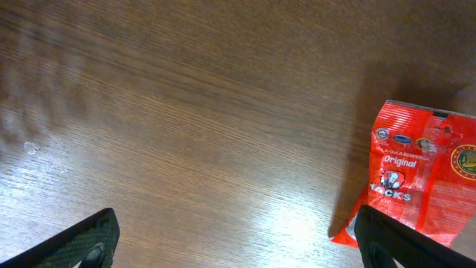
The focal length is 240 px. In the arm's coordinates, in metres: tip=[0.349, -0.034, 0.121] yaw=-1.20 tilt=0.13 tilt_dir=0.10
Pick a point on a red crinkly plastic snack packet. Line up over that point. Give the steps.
Red crinkly plastic snack packet: at (420, 189)
Where the gripper would land: (232, 125)
Gap right in the picture ≈ 0.152 m
Gap up in the picture ≈ -0.041 m
Picture right, in the arm's axes = (cos(yaw), sin(yaw)) = (cos(-1.20), sin(-1.20)) = (0.362, -0.932)
Picture up, in the arm's axes = (-sin(yaw), cos(yaw)) = (0.932, 0.362)
Move = gap right × picture right + gap up × picture up = 0.152 × (0.362, -0.932) + (-0.041) × (0.932, 0.362) = (0.017, -0.157) m
Target = tip + move = (0.349, -0.034) + (0.017, -0.157) = (0.366, -0.191) m
Length of the move = √(0.017² + (-0.157)²) = 0.158 m
Lined up already (within 0.02 m)? 0.158 ≥ 0.02, so no
